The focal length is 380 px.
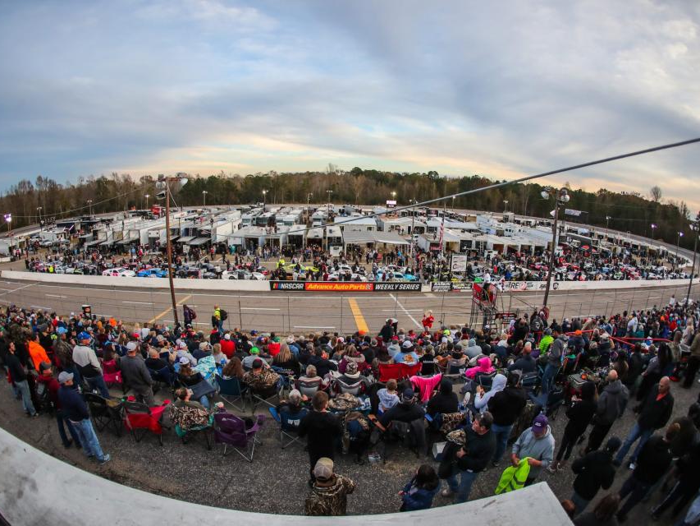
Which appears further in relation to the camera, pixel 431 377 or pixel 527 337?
pixel 527 337

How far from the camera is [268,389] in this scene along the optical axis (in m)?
6.26

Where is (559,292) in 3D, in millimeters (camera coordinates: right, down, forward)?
(15531, 2224, 28654)

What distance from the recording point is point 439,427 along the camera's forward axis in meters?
5.56

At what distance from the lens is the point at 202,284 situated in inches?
1032

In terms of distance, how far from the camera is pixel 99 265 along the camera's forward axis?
1237 inches

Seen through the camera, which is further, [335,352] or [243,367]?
[335,352]

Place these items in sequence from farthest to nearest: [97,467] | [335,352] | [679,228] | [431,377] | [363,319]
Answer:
[679,228], [363,319], [335,352], [431,377], [97,467]

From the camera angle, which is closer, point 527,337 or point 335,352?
point 335,352

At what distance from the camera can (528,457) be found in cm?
408

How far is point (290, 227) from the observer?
47470 mm

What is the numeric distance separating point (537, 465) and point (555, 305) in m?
24.4

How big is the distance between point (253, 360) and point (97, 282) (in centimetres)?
2719

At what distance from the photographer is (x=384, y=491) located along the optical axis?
4643mm

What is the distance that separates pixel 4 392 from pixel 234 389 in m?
4.49

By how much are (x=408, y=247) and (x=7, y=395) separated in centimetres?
3748

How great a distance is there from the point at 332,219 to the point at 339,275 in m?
31.4

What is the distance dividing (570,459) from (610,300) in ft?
89.9

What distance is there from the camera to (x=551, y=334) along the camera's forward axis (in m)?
10.2

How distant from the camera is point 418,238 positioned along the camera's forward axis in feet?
143

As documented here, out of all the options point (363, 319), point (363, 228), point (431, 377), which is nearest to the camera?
point (431, 377)

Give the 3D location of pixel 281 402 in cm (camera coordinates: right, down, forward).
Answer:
(-100, 203, 559)

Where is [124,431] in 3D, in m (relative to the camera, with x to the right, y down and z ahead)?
(-3.42, 2.54, 5.75)
